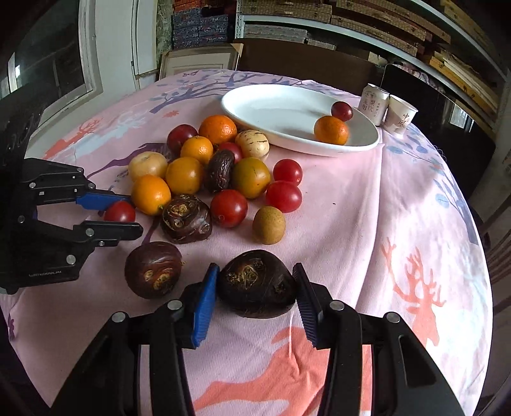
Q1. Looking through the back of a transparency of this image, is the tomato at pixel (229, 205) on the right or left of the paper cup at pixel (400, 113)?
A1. right

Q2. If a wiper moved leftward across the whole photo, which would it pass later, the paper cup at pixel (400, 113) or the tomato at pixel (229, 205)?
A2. the tomato

